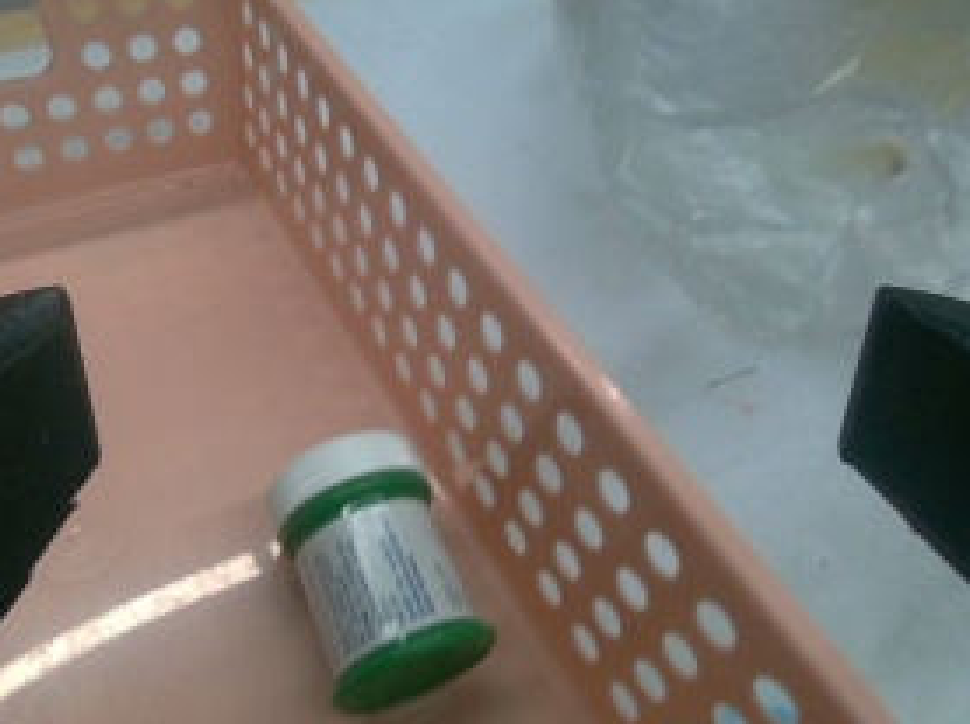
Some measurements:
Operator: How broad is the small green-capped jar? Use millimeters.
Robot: 35
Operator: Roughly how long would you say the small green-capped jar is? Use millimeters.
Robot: 62
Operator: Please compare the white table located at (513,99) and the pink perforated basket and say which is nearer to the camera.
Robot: pink perforated basket
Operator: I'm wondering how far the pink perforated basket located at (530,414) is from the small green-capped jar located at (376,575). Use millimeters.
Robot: 49
